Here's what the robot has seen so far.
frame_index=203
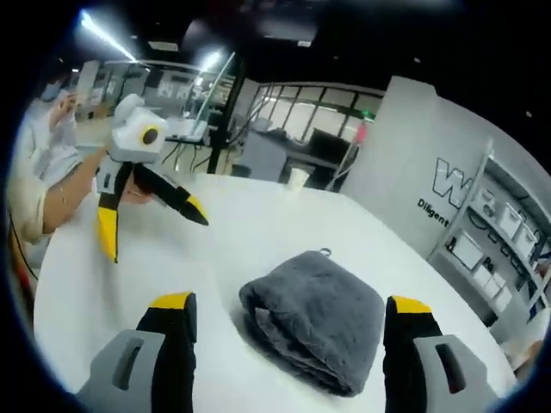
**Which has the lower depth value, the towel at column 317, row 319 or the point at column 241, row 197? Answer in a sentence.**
Of the towel at column 317, row 319 and the point at column 241, row 197, the shallower in depth is the towel at column 317, row 319.

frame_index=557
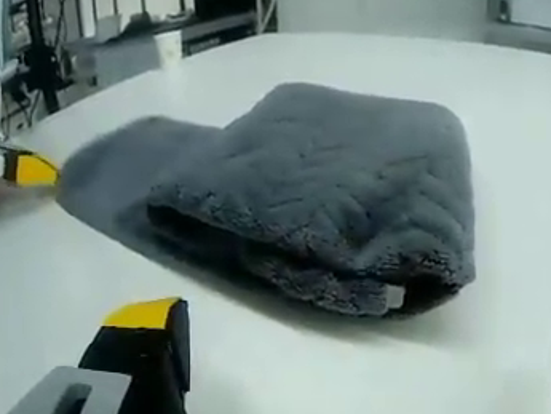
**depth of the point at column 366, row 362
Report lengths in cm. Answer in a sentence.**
Relative to the camera, the point at column 366, row 362 sits at a depth of 14.2 cm.

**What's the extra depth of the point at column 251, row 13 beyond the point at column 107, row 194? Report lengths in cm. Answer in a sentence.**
The distance from the camera to the point at column 251, row 13 minus the distance to the point at column 107, row 194 comes out to 227.9 cm.

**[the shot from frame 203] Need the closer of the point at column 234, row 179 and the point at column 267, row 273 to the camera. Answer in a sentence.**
The nearer to the camera, of the point at column 234, row 179 and the point at column 267, row 273, is the point at column 267, row 273.

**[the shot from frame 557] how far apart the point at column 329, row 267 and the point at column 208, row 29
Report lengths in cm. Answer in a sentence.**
Measured in 3D, the distance from the point at column 329, row 267 to the point at column 208, row 29 is 259.1 cm.

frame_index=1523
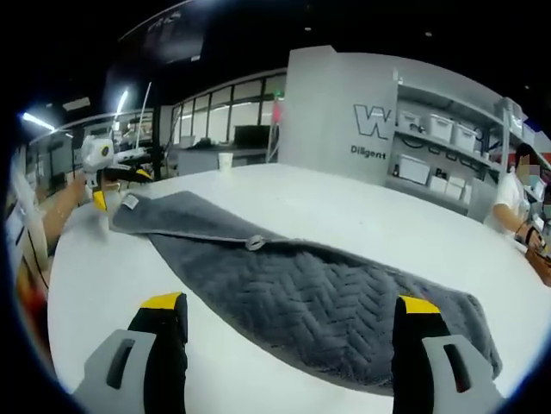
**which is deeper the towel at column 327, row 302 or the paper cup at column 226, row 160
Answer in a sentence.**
Seen from the camera, of the towel at column 327, row 302 and the paper cup at column 226, row 160 the further one is the paper cup.

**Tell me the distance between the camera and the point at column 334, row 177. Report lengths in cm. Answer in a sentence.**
Measured from the camera, the point at column 334, row 177 is 92.0 cm away.

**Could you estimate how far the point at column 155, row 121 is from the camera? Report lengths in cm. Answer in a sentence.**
From the viewpoint of this photo, the point at column 155, row 121 is 54.9 cm away.

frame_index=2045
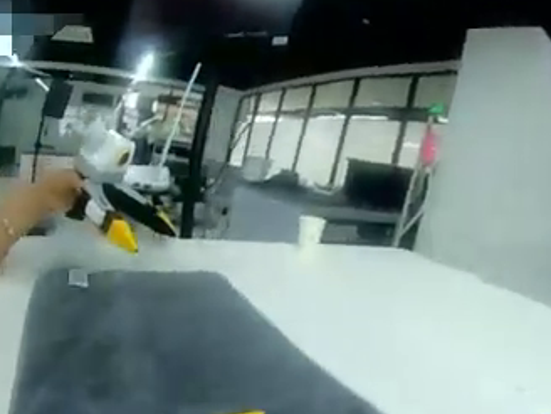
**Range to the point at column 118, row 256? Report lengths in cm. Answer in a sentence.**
The distance between the lens and the point at column 118, row 256 is 62.6 cm.

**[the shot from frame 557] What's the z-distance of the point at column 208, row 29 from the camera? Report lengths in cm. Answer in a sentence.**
The distance from the camera to the point at column 208, row 29 comes out to 229.8 cm.

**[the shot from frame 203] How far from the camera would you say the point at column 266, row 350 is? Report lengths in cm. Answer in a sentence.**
The image puts the point at column 266, row 350 at a depth of 17.9 cm.

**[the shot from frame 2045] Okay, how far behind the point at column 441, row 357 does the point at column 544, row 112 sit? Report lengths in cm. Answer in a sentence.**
The distance from the camera to the point at column 544, row 112 minus the distance to the point at column 441, row 357 comes out to 167.4 cm.

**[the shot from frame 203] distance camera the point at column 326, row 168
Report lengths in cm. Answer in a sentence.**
The depth of the point at column 326, row 168 is 268.6 cm.

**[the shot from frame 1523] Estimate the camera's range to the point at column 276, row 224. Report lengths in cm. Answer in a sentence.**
The distance from the camera to the point at column 276, row 224 comes out to 35.6 cm.

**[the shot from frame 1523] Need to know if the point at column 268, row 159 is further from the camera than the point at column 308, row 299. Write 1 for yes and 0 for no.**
1

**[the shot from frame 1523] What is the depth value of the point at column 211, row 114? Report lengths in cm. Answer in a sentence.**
The estimated depth of the point at column 211, row 114 from the camera is 427.2 cm.

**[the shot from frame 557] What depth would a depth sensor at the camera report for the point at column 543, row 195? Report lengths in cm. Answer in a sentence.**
The point at column 543, row 195 has a depth from the camera of 20.1 cm.

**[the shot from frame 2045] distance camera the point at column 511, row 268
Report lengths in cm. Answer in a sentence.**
The point at column 511, row 268 has a depth from the camera of 221.4 cm.

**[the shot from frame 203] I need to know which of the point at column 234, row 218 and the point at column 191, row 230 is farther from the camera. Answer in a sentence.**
Of the pair the point at column 234, row 218 and the point at column 191, row 230, the one farther out is the point at column 234, row 218.

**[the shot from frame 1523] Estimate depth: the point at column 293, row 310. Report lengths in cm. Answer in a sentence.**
The point at column 293, row 310 sits 16.2 cm from the camera.

